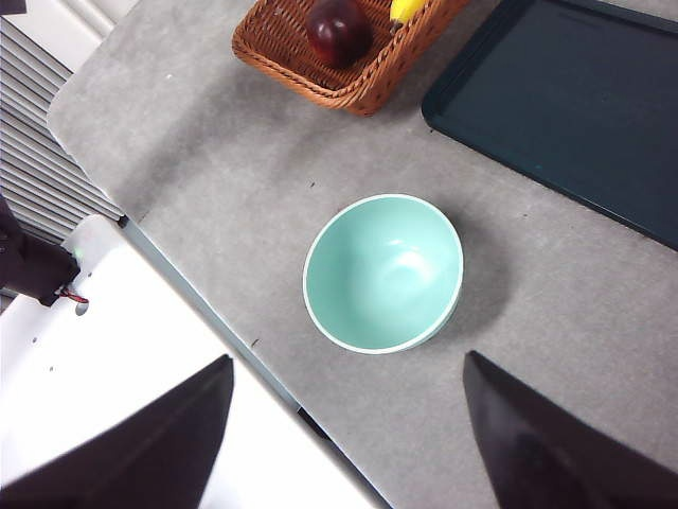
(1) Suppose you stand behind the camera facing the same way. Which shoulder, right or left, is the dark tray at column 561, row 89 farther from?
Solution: left
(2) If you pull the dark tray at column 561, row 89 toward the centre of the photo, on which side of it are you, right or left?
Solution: left
